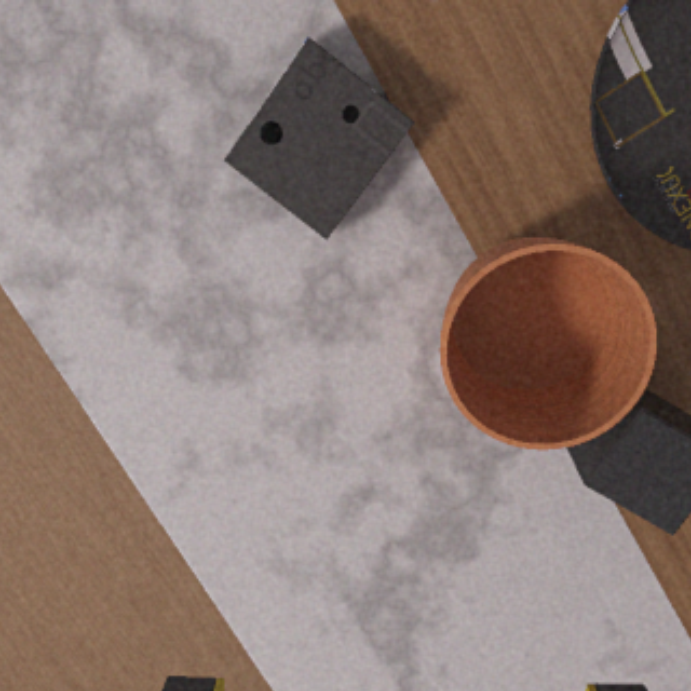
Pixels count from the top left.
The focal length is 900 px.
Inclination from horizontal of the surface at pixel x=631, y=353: 86°
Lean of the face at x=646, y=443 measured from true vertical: 90°
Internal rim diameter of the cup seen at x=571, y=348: 0.08 m
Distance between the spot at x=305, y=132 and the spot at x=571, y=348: 0.16 m
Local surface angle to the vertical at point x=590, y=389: 6°
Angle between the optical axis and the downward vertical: 15°
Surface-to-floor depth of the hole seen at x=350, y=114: 0.01 m
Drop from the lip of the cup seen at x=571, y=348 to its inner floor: 0.06 m
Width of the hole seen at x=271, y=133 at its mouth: 0.01 m
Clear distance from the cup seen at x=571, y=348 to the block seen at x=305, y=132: 0.06 m
